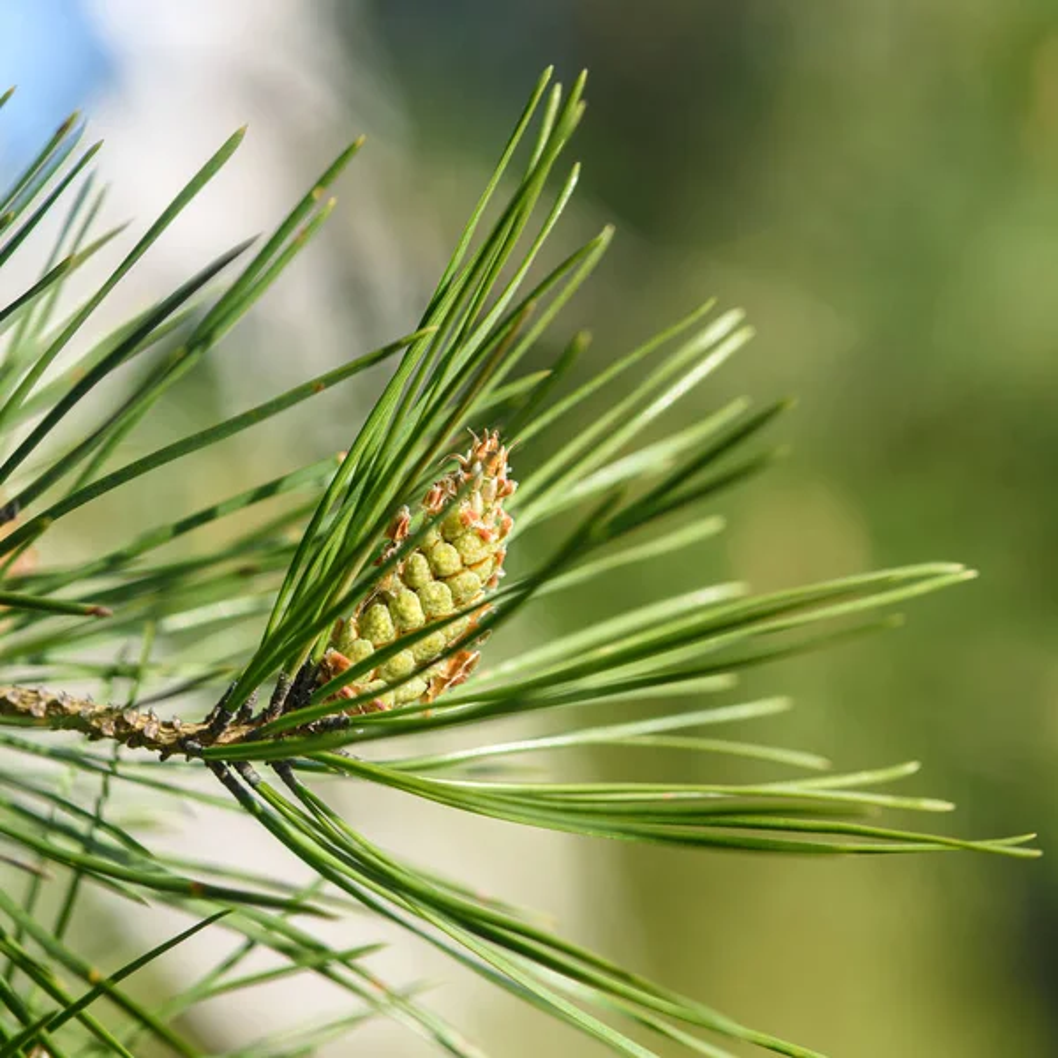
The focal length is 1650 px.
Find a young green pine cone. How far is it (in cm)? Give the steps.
Pixel: (431, 586)
Edge pixels: (364, 709), (505, 448)
Span in pixels = sqrt((505 - 364)^2 + (709 - 448)^2) = 297 px
Actual span ≈ 2.5 cm
Depth = focal length * actual span / span in pixels = 1650 * 2.5 / 297 = 13.9 cm
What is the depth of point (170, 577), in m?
0.171
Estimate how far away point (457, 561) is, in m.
0.138
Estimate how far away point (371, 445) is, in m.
0.140
